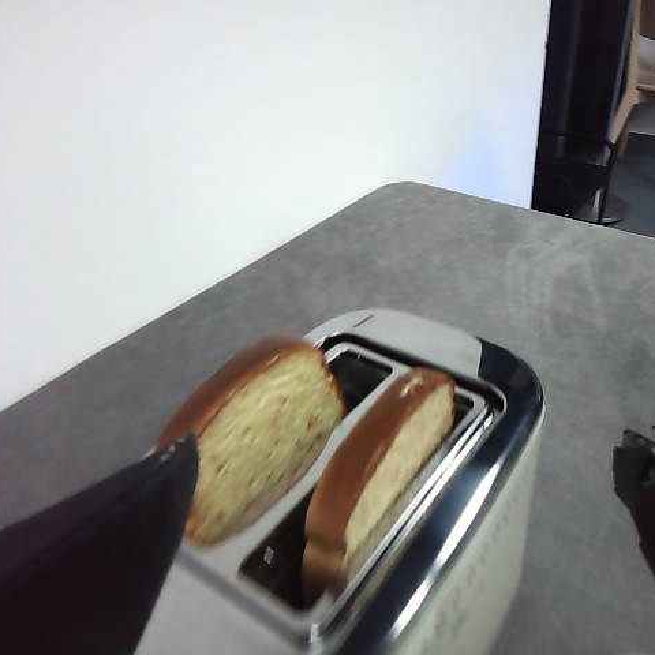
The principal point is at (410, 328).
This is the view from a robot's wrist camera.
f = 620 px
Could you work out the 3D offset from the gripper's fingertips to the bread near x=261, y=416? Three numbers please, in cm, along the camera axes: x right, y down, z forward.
(-7.2, 1.6, 16.7)
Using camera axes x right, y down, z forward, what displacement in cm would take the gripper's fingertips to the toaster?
(0.9, 7.9, 11.8)
